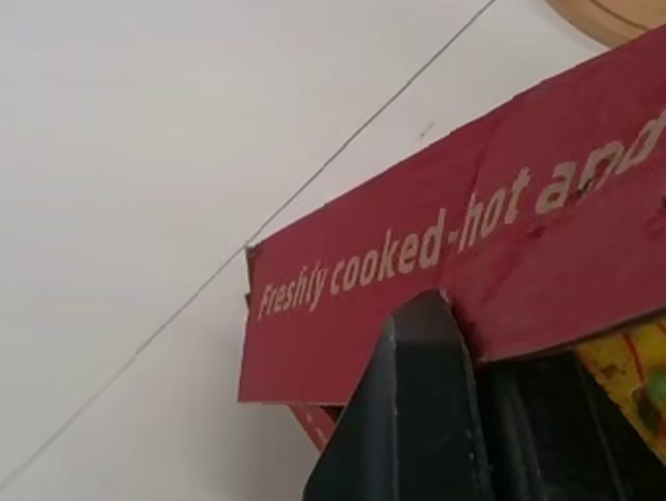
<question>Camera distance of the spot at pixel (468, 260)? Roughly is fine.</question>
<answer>~10 centimeters</answer>
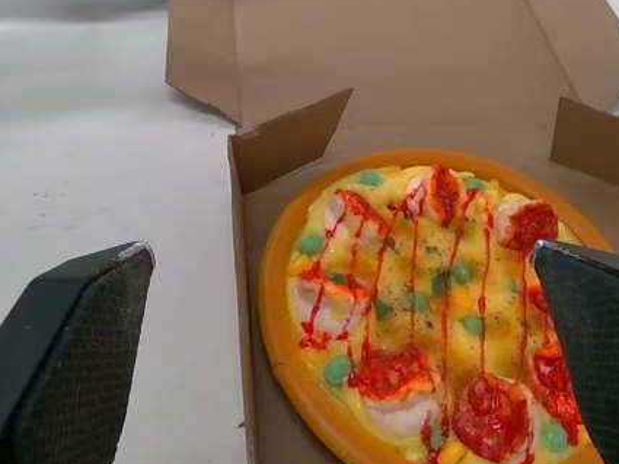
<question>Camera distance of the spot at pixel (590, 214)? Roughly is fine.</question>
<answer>~30 centimeters</answer>
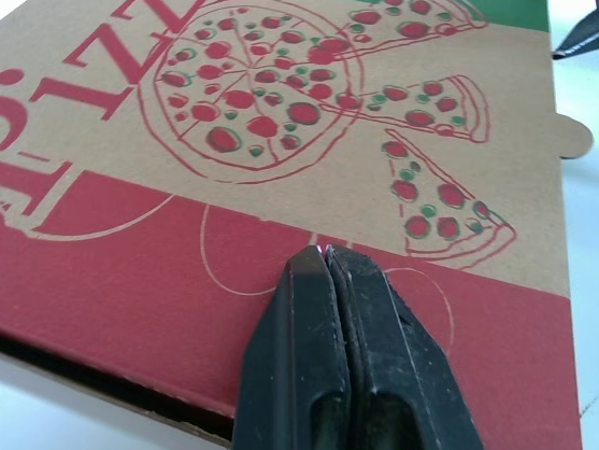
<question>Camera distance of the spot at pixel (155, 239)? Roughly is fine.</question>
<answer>~11 centimeters</answer>
